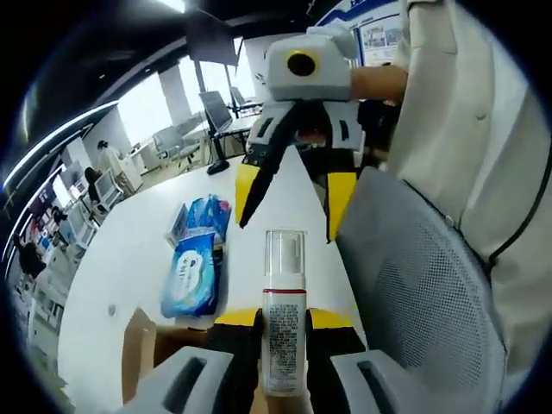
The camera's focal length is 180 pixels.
Relative to the camera, point (191, 323) sits at a depth of 26.8 cm.
The depth of point (377, 312) is 24.6 cm.
In the depth comparison of point (341, 123) and point (437, 185), the closer one is point (341, 123).
In this image, point (172, 145) is behind point (296, 90) by roughly 217.7 cm.
The distance from the camera to point (221, 339) comes out to 6.7 cm.
The distance from point (191, 323) to point (377, 312) is 32.8 cm.
